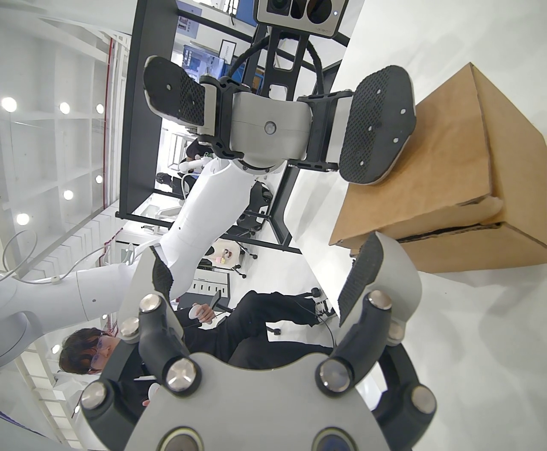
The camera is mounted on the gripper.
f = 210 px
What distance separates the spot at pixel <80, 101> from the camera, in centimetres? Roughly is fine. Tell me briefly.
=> The spot at pixel <80, 101> sits 329 centimetres from the camera.
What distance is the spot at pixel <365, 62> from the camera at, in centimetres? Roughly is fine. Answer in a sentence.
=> Seen from the camera, the spot at pixel <365, 62> lies at a depth of 29 centimetres.
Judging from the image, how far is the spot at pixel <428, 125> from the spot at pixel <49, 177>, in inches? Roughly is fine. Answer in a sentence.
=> A string stretched from the spot at pixel <428, 125> to the spot at pixel <49, 177> would measure 186 inches.
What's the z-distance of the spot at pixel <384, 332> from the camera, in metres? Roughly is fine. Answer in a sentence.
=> In camera coordinates, the spot at pixel <384, 332> has a depth of 0.06 metres.
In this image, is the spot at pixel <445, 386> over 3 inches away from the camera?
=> Yes.
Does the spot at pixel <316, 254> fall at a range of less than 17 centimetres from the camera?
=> No.
